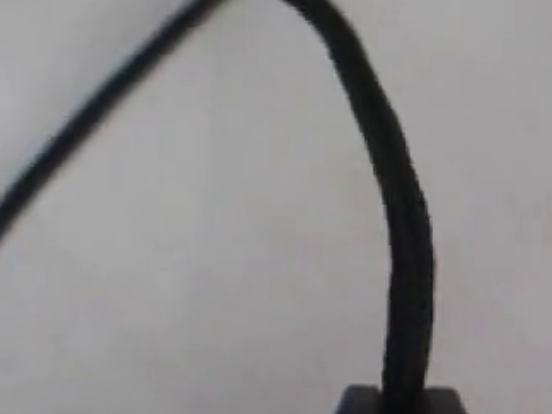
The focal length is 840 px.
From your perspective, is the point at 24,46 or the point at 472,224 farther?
the point at 472,224

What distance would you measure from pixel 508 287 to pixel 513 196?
0.033 metres

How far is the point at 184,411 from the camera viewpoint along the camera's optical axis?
253mm

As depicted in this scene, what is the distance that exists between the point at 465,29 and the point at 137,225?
0.137 m

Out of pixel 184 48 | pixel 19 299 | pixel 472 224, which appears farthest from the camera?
pixel 472 224

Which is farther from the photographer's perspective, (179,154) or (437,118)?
(437,118)

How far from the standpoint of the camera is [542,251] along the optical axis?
29.8 centimetres

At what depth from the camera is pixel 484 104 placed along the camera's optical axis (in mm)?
298

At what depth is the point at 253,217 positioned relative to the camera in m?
0.267

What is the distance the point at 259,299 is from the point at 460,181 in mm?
84

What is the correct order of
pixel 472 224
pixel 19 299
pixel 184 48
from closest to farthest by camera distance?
pixel 19 299
pixel 184 48
pixel 472 224

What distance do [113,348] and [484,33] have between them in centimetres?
16.9

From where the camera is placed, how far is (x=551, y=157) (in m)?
0.304

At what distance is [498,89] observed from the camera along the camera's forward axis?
0.301m

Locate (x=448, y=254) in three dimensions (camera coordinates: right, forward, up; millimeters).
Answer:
(60, 286, -16)

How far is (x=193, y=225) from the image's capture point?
0.261 meters

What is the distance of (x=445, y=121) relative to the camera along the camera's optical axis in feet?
0.960

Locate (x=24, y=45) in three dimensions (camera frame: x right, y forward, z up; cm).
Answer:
(-7.1, 25.4, 4.6)

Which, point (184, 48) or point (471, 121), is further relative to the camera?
point (471, 121)

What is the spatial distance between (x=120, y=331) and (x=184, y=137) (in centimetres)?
6.2

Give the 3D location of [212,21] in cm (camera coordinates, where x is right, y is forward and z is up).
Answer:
(-2.0, 27.1, 5.8)

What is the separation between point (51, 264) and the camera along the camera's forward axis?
0.248 m

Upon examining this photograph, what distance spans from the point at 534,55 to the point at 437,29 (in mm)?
41
